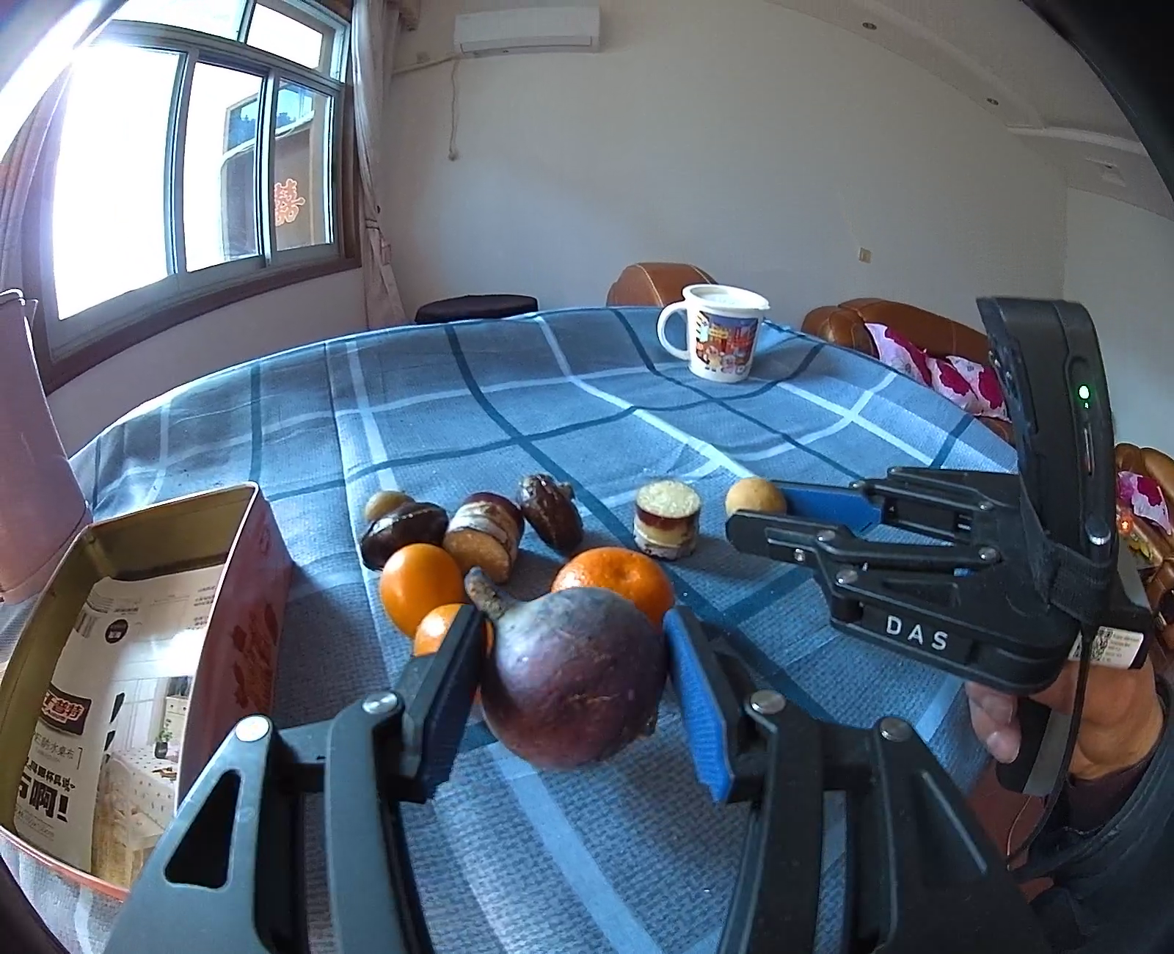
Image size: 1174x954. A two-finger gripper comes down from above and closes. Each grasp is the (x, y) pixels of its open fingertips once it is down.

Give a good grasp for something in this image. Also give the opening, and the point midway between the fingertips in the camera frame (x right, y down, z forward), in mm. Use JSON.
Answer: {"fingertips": [[630, 495], [655, 578]], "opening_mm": 70, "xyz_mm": [34, 15, 226]}

